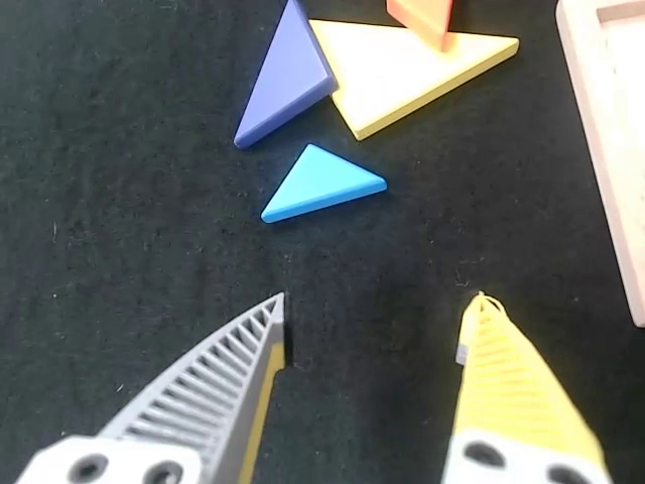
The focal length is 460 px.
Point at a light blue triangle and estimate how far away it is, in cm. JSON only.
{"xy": [320, 185], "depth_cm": 17.0}
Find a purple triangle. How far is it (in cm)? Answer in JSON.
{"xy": [287, 76], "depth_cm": 18.3}
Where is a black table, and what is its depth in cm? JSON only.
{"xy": [120, 202], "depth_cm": 20.3}
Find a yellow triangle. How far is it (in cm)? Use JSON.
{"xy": [403, 70], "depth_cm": 17.7}
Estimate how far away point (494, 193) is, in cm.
16.2
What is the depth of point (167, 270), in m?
0.186
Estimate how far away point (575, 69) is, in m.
0.165
